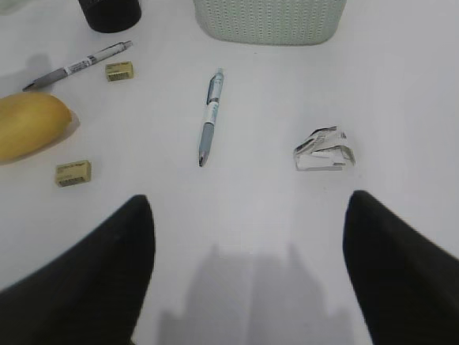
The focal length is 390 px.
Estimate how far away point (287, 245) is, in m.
0.346
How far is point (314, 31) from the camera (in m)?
0.495
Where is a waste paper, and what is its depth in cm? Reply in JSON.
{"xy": [326, 149], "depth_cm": 40.4}
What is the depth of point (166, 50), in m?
0.515
